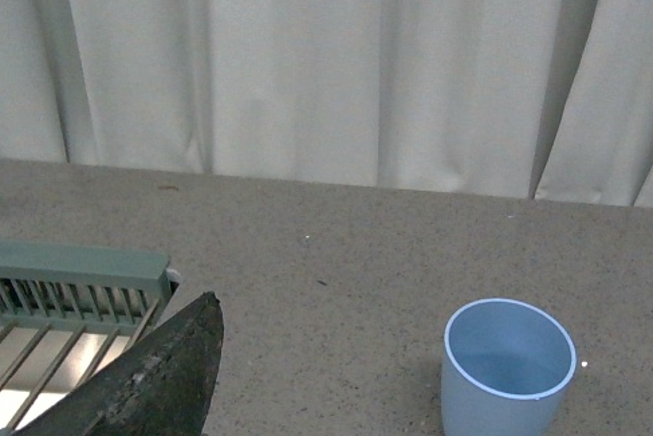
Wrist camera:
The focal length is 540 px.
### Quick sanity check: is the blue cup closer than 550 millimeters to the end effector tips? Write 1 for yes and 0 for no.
1

